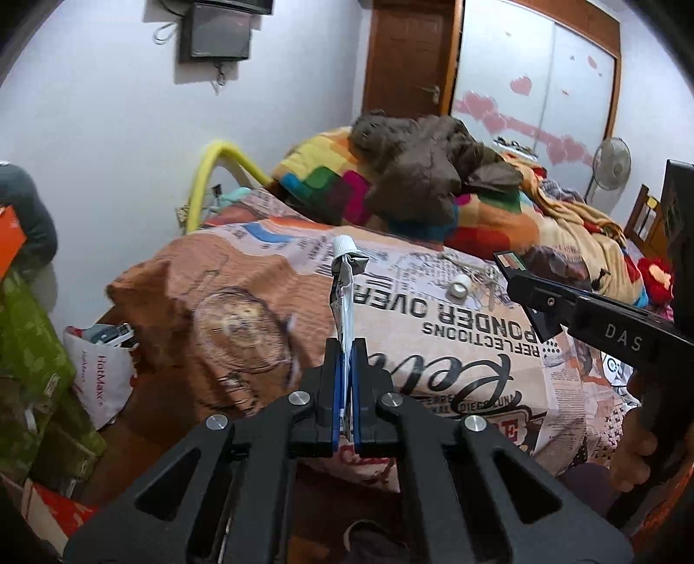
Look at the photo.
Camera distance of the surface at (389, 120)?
About 0.71m.
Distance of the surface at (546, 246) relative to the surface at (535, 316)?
About 0.57m.
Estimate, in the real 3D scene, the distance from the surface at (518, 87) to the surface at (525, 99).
About 0.11m.
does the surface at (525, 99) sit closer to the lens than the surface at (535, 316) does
Nope.
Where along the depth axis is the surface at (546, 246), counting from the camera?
About 0.54m.
